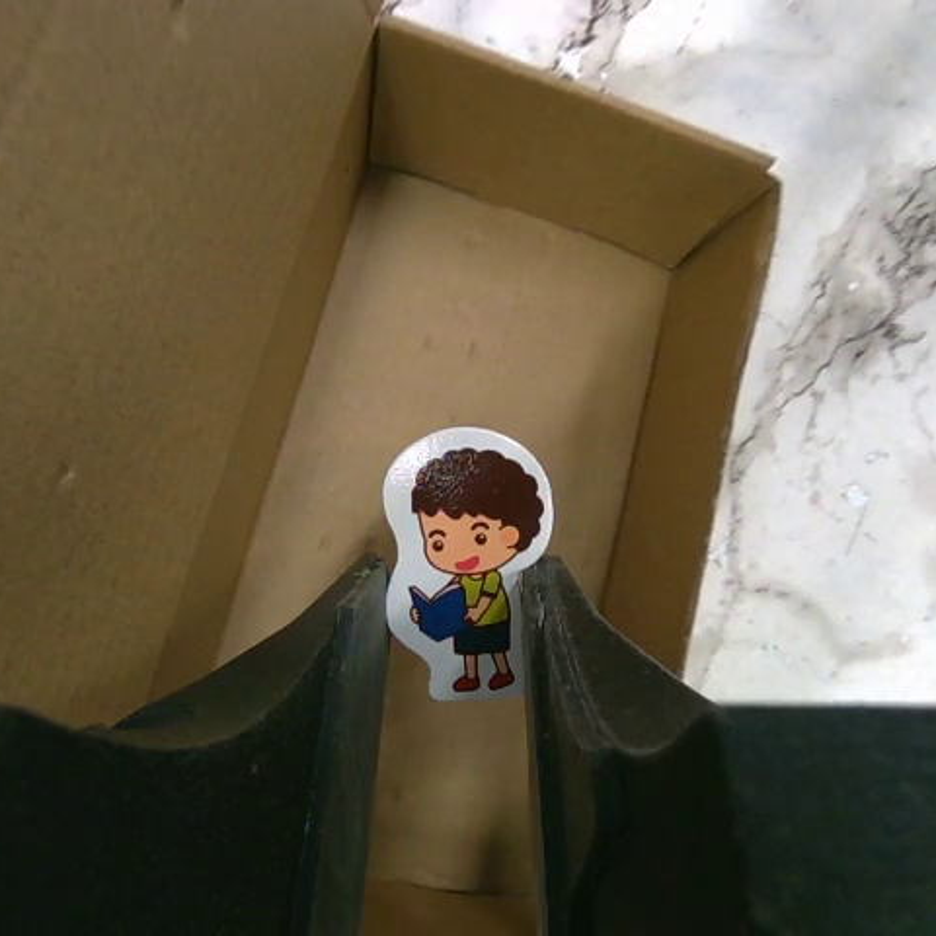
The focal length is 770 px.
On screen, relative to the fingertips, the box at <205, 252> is higher.
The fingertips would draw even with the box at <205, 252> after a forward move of 1.7 centimetres.
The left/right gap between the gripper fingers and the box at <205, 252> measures 3.6 centimetres left.
